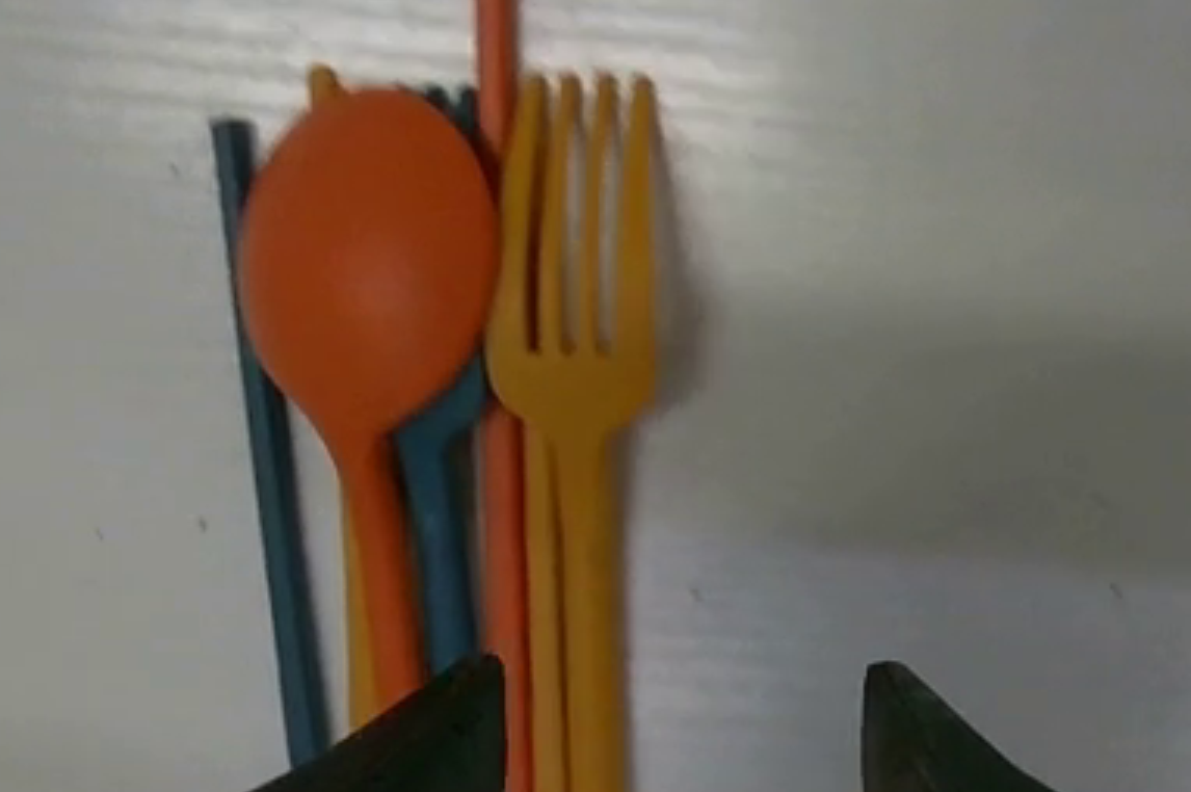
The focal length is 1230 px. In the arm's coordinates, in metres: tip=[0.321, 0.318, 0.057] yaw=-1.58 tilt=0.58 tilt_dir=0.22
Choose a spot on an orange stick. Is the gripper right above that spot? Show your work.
Orange stick: at (500, 444)
Going straight down, the gripper lands at: (726, 581)
Error right in the image ≈ -0.031 m
Error up in the image ≈ 0.022 m
Image right, in the arm's axes = (cos(yaw), sin(yaw)) = (cos(-1.58), sin(-1.58)) = (-0.009, -1.000)
Image up, in the arm's axes = (-sin(yaw), cos(yaw)) = (1.000, -0.009)
Move = error right · image right + error up · image up = -0.031 · (-0.009, -1.000) + 0.022 · (1.000, -0.009) = (0.022, 0.031) m
Goal = tip + move = (0.321, 0.318) + (0.022, 0.031) = (0.343, 0.349) m
Distance to move = √(0.022² + 0.031²) = 0.038 m
Lined up (within 0.02 m)? 0.038 ≥ 0.02, so no
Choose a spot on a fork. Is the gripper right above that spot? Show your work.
Fork: at (578, 369)
Going straight down, the gripper lands at: (726, 581)
Error right in the image ≈ -0.017 m
Error up in the image ≈ 0.034 m
Image right, in the arm's axes = (cos(yaw), sin(yaw)) = (cos(-1.58), sin(-1.58)) = (-0.009, -1.000)
Image up, in the arm's axes = (-sin(yaw), cos(yaw)) = (1.000, -0.009)
Move = error right · image right + error up · image up = -0.017 · (-0.009, -1.000) + 0.034 · (1.000, -0.009) = (0.034, 0.017) m
Goal = tip + move = (0.321, 0.318) + (0.034, 0.017) = (0.355, 0.335) m
Distance to move = √(0.034² + 0.017²) = 0.038 m
Lined up (within 0.02 m)? 0.038 ≥ 0.02, so no
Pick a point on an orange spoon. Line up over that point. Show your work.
Orange spoon: at (369, 229)
Going straight down, the gripper lands at: (726, 581)
Error right in the image ≈ -0.043 m
Error up in the image ≈ 0.053 m
Image right, in the arm's axes = (cos(yaw), sin(yaw)) = (cos(-1.58), sin(-1.58)) = (-0.009, -1.000)
Image up, in the arm's axes = (-sin(yaw), cos(yaw)) = (1.000, -0.009)
Move = error right · image right + error up · image up = -0.043 · (-0.009, -1.000) + 0.053 · (1.000, -0.009) = (0.053, 0.043) m
Goal = tip + move = (0.321, 0.318) + (0.053, 0.043) = (0.374, 0.361) m
Distance to move = √(0.053² + 0.043²) = 0.068 m
Already lined up (within 0.02 m)? 0.068 ≥ 0.02, so no
